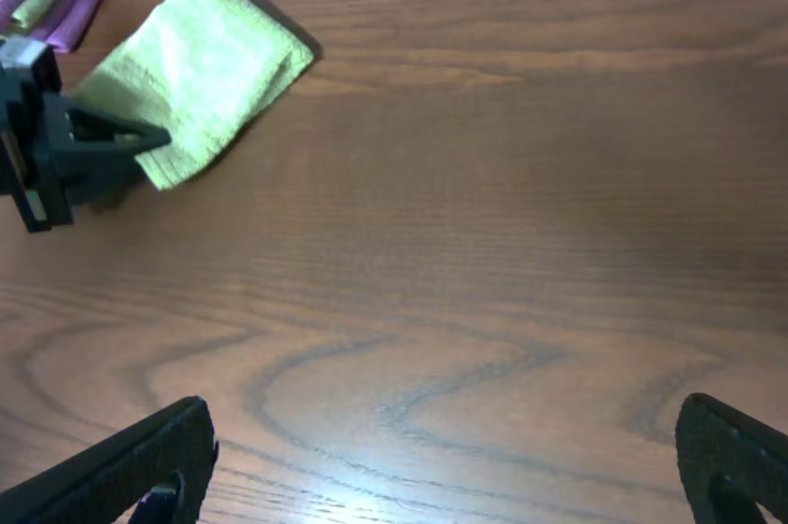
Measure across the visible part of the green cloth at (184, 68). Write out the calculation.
True size ≈ 10.7 cm
Edge pixels: (143, 25), (241, 127)
Size in the image = √((241 − 143)² + (127 − 25)²) = 141 px
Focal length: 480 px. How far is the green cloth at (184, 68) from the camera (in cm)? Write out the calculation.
Depth = focal length × true size ÷ size in the image = 480 × 10.7 ÷ 141 = 36.4 cm
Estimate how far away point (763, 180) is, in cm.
27.3
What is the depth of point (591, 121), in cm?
30.6
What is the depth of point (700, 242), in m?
0.27
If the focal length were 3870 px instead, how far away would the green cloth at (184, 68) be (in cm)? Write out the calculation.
Depth = focal length × true size ÷ size in the image = 3870 × 10.7 ÷ 141 = 293.7 cm
